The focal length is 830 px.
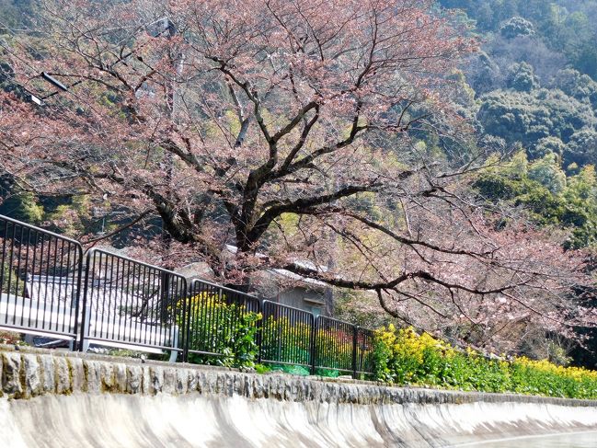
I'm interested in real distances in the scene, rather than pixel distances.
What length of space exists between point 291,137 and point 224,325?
10.2 metres

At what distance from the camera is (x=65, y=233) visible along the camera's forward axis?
2007cm

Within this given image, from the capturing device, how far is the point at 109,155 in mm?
17690

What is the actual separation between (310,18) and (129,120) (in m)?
4.79

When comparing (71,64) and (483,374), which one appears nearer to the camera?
(71,64)

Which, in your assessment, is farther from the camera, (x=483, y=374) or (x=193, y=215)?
(x=483, y=374)

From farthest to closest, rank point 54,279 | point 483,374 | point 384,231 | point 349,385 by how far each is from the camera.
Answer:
point 483,374 → point 384,231 → point 349,385 → point 54,279

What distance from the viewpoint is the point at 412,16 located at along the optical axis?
17311 mm

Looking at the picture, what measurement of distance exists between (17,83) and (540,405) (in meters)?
19.1

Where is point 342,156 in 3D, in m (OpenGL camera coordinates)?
(0.99, 1.51, -18.78)

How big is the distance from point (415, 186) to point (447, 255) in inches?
320

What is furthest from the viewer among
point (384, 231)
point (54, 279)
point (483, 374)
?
point (483, 374)

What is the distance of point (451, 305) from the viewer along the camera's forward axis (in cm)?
2814

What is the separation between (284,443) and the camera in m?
10.6

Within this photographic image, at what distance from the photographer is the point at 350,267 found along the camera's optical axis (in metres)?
24.4

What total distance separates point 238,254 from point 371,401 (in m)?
5.15

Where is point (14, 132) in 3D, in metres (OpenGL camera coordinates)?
(-5.82, 1.88, -17.07)

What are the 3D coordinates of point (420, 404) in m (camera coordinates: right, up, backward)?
(2.54, -3.74, -17.30)

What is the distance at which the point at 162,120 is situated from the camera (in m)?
18.1

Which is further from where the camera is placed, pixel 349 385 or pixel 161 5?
pixel 161 5

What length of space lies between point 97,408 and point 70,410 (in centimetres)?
43

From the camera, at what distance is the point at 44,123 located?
688 inches

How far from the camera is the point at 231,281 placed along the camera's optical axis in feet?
57.6
